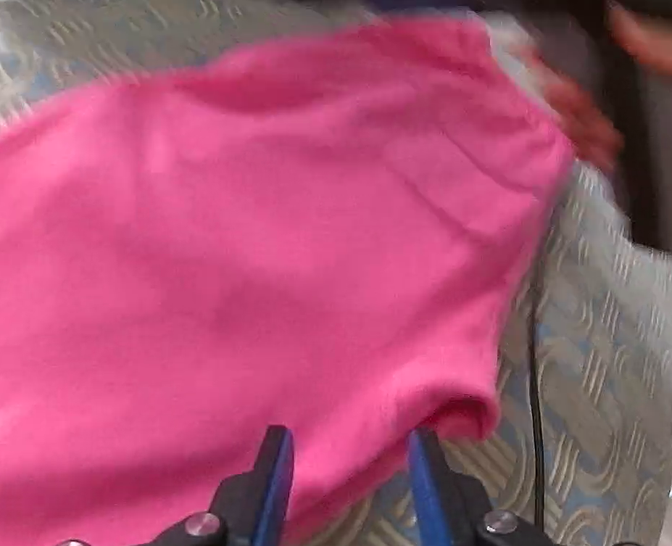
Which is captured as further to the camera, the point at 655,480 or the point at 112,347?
the point at 655,480

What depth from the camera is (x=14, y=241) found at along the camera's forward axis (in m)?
0.144

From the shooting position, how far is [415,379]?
0.522ft

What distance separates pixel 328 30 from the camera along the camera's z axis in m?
0.326

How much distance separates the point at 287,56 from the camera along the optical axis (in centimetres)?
25.5

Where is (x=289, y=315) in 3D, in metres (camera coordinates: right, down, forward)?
(-0.018, 0.016, 0.168)

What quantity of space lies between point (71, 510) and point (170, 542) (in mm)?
66

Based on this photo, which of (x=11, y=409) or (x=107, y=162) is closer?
(x=11, y=409)

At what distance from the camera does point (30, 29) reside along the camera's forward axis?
20.9 centimetres

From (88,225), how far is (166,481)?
0.342 ft

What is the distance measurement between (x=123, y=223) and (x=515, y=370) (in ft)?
0.663

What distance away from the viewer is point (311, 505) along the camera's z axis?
0.129 m

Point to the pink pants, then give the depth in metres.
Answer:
(138,278), 0.153 metres

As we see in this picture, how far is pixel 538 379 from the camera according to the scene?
0.225 metres

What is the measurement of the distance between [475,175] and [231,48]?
18.0cm

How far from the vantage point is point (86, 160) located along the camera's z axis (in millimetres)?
177

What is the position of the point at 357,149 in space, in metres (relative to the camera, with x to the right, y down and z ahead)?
(0.011, -0.069, 0.240)
